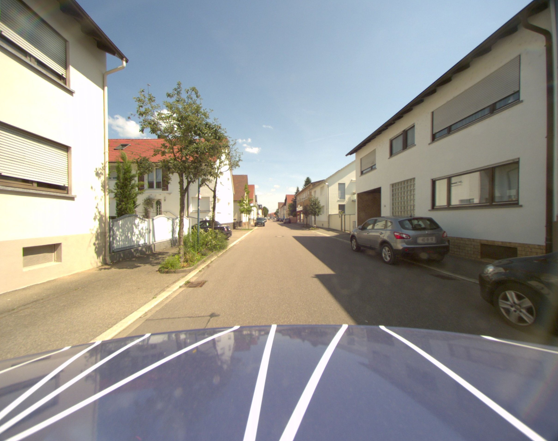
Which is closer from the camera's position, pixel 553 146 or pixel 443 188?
pixel 553 146

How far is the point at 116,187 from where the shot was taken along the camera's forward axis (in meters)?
8.42

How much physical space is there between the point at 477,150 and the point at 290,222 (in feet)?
163

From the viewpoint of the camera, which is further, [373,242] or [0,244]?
[373,242]

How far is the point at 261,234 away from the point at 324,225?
39.9 feet

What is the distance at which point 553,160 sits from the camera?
4978mm

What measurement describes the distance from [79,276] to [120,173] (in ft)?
16.0

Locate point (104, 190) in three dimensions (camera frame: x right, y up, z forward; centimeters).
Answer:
(-533, 93, 630)

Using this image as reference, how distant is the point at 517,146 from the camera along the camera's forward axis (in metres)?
5.79

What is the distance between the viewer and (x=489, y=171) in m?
6.59

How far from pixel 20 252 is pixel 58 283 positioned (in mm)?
1169

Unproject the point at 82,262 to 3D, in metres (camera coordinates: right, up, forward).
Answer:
(-5.41, -1.15, 5.65)

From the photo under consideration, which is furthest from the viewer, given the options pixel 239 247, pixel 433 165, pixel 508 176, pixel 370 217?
pixel 370 217

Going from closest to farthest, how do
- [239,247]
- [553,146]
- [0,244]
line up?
[0,244] → [553,146] → [239,247]

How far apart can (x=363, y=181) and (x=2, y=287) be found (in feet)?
54.2

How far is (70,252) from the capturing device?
5280 mm

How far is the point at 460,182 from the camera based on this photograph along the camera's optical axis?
26.6 feet

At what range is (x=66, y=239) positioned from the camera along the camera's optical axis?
5.21 m

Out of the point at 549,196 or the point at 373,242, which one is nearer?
the point at 549,196

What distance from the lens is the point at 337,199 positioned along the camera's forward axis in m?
27.9

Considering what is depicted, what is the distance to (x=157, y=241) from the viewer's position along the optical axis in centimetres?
939

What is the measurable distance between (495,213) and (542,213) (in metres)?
1.10

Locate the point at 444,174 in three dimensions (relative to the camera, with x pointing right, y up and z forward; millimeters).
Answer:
(6332, 1761, 8190)
